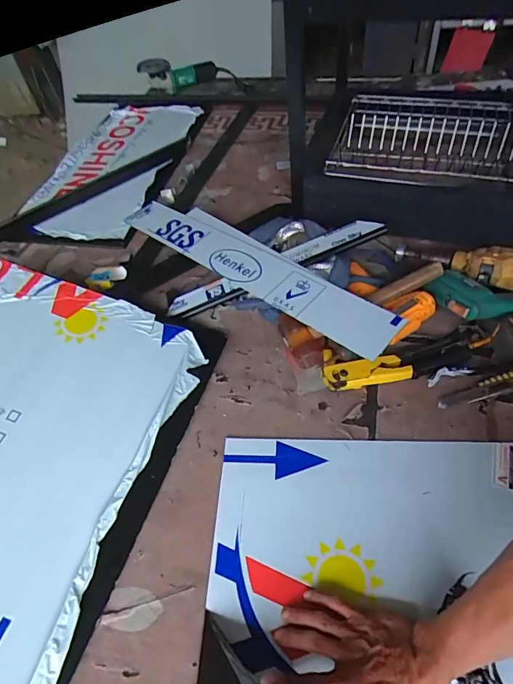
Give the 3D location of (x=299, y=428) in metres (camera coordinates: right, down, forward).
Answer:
(0.064, 0.130, 0.611)

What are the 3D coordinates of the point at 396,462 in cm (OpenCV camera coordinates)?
(19.4, 16.7, 55.9)

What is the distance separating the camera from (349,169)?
79.6 centimetres

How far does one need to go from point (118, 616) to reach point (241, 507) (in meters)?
0.188

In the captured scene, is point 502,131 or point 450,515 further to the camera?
point 502,131

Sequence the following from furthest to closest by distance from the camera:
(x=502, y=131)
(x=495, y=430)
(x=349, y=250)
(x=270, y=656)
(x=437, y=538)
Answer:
(x=502, y=131) > (x=349, y=250) > (x=495, y=430) > (x=437, y=538) > (x=270, y=656)

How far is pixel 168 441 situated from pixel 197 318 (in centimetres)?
24.3

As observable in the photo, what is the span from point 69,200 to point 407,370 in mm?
911

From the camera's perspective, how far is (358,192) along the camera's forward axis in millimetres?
761

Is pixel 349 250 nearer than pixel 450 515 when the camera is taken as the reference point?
No

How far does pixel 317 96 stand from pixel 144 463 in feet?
4.173

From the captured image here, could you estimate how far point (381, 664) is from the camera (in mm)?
401

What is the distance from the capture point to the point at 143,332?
2.291ft

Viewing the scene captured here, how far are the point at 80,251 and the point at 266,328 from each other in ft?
1.623

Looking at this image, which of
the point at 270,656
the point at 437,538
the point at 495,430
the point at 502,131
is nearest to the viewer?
the point at 270,656

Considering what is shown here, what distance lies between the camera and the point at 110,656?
18.01 inches

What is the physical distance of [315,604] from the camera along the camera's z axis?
1.497ft

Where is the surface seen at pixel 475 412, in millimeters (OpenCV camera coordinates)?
(322, 104, 593)

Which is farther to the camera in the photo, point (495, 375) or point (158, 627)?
point (495, 375)

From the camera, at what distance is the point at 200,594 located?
0.485 metres

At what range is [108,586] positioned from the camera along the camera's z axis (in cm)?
49.9

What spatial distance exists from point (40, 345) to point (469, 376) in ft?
2.250

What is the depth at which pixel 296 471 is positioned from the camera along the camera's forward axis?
56.3 cm
